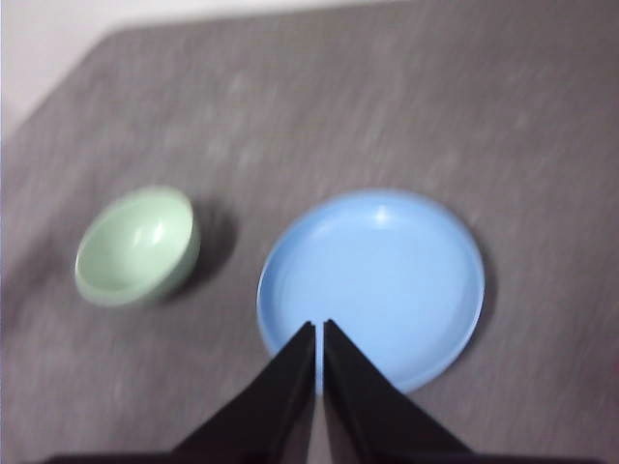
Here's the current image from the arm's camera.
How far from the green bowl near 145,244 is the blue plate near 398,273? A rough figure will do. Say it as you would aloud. thirty centimetres
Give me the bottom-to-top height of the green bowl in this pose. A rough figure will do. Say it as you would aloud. five centimetres
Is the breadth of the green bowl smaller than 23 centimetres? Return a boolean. true
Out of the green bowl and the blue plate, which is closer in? the blue plate
